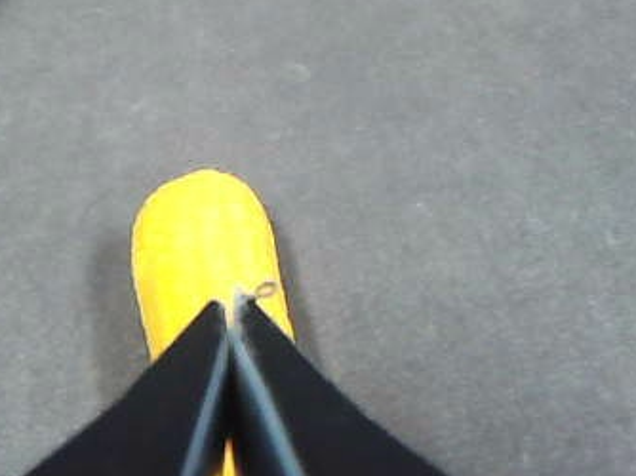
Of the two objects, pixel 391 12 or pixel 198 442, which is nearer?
pixel 198 442

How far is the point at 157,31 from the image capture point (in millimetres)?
419

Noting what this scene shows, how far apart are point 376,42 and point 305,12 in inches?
1.83

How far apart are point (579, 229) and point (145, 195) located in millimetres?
159

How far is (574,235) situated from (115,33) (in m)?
0.240

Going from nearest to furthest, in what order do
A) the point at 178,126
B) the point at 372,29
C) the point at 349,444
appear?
the point at 349,444 → the point at 178,126 → the point at 372,29

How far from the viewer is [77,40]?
16.19 inches

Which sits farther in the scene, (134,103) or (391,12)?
(391,12)

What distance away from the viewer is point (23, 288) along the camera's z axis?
29.0cm

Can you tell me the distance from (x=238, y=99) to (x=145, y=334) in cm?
15.1

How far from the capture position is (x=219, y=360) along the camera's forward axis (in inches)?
4.30

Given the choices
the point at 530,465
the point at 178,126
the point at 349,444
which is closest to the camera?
the point at 349,444

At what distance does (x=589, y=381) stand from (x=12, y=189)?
0.710 ft

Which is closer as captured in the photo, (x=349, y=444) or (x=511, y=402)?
(x=349, y=444)

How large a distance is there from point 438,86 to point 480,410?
0.169 meters

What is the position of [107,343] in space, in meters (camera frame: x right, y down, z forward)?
(-0.067, 0.034, 0.274)

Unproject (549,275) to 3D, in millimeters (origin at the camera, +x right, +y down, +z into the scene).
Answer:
(77, 12, 299)

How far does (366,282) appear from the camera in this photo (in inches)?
11.62

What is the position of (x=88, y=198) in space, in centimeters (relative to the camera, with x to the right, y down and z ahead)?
(-8.8, -1.5, 32.5)

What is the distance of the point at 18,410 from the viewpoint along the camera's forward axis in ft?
0.836

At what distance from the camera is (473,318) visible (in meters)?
0.285

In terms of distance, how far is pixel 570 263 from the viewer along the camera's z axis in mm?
303

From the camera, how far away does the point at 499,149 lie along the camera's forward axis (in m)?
0.348
